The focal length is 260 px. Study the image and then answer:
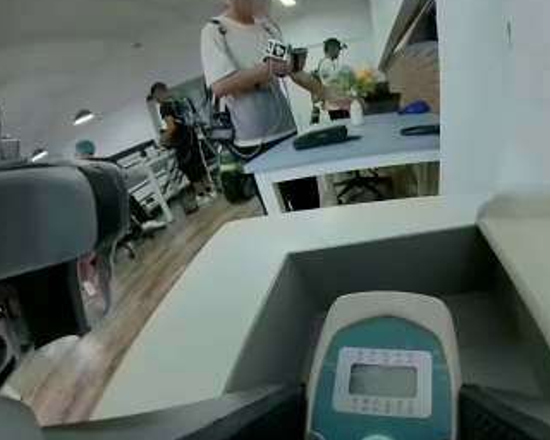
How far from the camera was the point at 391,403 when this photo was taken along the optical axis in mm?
66

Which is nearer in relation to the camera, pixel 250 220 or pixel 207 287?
pixel 207 287

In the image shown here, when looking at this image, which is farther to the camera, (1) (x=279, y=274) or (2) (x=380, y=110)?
(2) (x=380, y=110)

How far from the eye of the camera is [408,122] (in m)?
1.07

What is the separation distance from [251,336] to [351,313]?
0.05 meters

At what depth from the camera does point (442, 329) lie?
7.5 cm

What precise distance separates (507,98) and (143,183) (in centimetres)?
447.1

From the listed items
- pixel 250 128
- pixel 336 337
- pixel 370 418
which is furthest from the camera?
pixel 250 128

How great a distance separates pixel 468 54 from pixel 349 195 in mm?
2271

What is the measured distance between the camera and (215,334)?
0.20 metres

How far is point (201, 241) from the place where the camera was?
2.88 m

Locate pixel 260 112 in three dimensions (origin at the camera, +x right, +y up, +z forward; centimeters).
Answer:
(-7.8, 45.3, 113.8)

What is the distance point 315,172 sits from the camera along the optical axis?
82.5 centimetres

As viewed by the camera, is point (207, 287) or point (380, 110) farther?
point (380, 110)

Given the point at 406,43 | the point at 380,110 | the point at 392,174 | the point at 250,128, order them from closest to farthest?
the point at 406,43
the point at 250,128
the point at 380,110
the point at 392,174

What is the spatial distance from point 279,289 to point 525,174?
35.7 centimetres

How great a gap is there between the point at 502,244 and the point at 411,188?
2.51 meters

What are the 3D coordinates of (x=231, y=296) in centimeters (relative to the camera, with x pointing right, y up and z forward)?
(-4.2, -6.9, 24.4)

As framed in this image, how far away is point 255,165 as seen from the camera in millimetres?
897

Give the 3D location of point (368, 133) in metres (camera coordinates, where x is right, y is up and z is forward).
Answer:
(0.356, 0.363, 0.998)

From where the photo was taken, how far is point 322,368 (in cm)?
8.5

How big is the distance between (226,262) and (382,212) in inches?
7.55

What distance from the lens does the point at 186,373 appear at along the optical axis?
177mm
